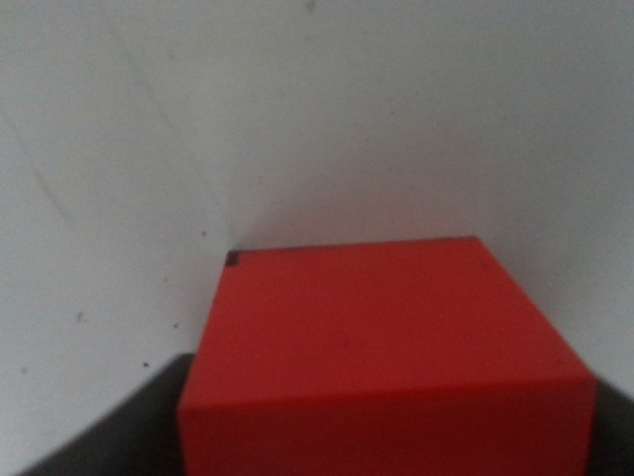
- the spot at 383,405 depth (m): 0.081
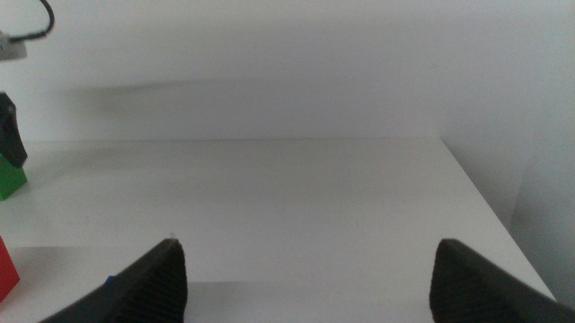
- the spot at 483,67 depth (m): 0.625
